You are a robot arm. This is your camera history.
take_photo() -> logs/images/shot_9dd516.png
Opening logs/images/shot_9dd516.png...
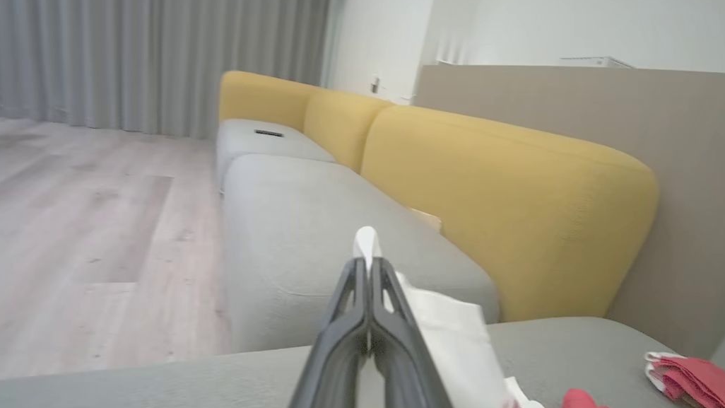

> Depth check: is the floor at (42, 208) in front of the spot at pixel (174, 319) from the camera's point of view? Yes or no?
No
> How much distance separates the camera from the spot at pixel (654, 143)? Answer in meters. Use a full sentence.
Measured from the camera, the spot at pixel (654, 143) is 0.84 meters away.
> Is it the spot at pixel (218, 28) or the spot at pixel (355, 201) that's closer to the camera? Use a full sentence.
Of the spot at pixel (218, 28) and the spot at pixel (355, 201), the camera is closer to the spot at pixel (355, 201).
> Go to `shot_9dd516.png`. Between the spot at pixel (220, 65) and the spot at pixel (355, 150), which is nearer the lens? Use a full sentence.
Comparing the spot at pixel (355, 150) and the spot at pixel (220, 65), the smaller distance from the camera belongs to the spot at pixel (355, 150).
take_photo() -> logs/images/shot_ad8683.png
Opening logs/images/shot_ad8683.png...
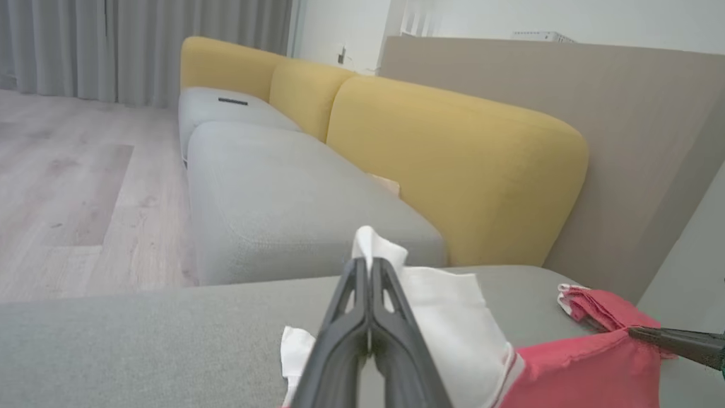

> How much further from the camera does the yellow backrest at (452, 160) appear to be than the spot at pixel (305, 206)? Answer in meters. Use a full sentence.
The offset in depth of the yellow backrest at (452, 160) relative to the spot at pixel (305, 206) is 0.17 meters.
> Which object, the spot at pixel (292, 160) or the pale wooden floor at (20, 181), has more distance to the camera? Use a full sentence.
Of the spot at pixel (292, 160) and the pale wooden floor at (20, 181), the one with the larger depth is the pale wooden floor at (20, 181).
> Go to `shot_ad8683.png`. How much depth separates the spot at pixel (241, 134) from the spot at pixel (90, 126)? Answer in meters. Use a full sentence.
The camera's distance to the spot at pixel (90, 126) is greater than its distance to the spot at pixel (241, 134) by 0.99 meters.
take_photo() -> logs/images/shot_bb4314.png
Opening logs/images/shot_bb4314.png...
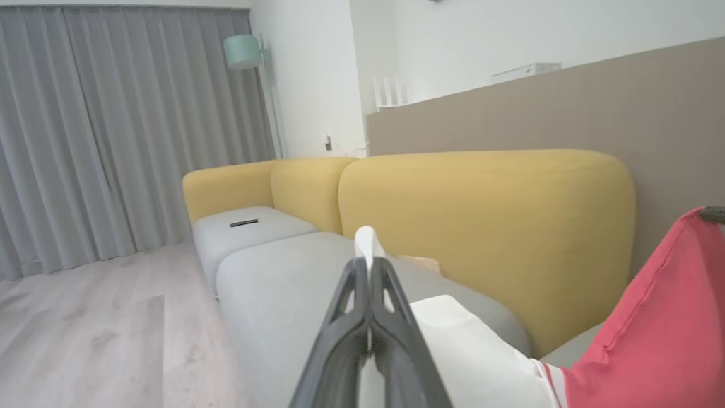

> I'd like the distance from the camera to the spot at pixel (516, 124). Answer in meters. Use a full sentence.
Relative to the camera, the spot at pixel (516, 124) sits at a depth of 1.12 meters.
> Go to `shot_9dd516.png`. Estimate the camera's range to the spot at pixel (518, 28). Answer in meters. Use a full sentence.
The spot at pixel (518, 28) is at a depth of 1.64 meters.
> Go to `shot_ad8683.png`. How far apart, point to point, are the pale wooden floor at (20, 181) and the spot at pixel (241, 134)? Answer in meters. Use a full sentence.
In the real scene, the pale wooden floor at (20, 181) and the spot at pixel (241, 134) are separated by 0.95 meters, point to point.
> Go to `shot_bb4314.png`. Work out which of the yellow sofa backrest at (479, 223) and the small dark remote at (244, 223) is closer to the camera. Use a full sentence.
Looking at the yellow sofa backrest at (479, 223) and the small dark remote at (244, 223), the camera sits closer to the yellow sofa backrest.
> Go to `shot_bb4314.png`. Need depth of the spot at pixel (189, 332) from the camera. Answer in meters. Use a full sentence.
Measured from the camera, the spot at pixel (189, 332) is 1.52 meters away.
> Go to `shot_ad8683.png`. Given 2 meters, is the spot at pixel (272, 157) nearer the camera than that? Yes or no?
Yes
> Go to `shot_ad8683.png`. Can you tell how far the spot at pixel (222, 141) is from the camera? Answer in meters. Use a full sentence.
The estimated depth of the spot at pixel (222, 141) from the camera is 1.20 meters.
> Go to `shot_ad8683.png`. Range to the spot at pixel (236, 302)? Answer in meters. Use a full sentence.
Seen from the camera, the spot at pixel (236, 302) lies at a depth of 0.42 meters.
